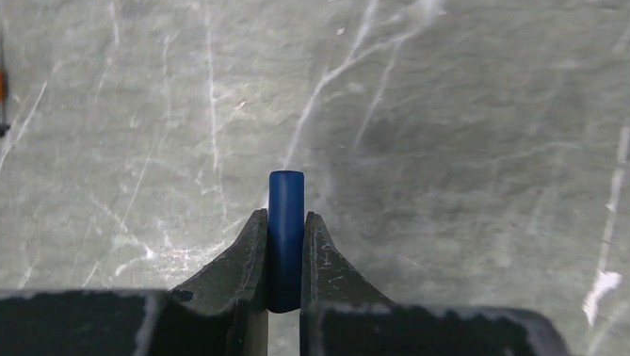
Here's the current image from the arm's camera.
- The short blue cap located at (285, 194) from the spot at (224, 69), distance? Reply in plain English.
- Just about 108 millimetres.
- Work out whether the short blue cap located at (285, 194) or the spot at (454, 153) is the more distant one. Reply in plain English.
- It would be the spot at (454, 153).
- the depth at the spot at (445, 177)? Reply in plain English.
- 214 millimetres from the camera.
